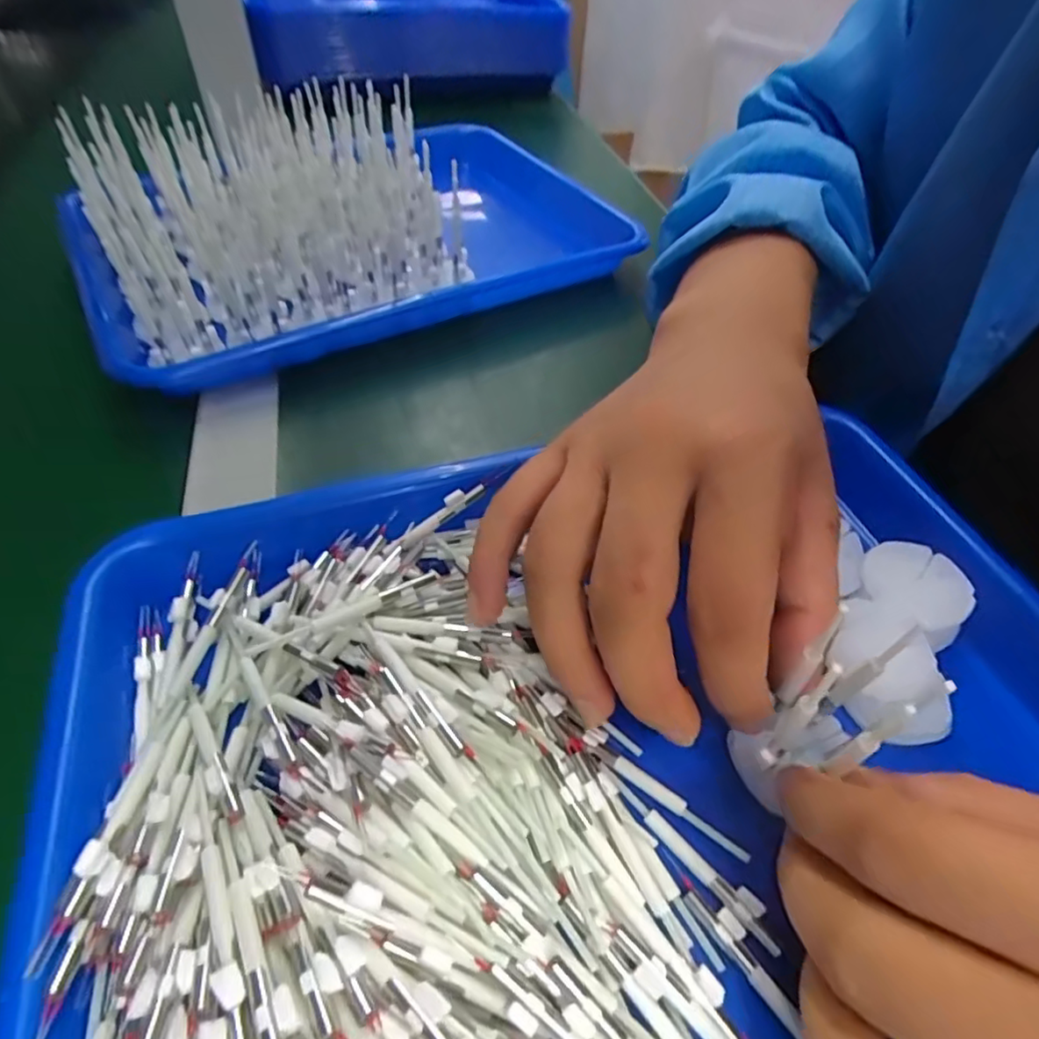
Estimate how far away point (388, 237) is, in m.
0.356
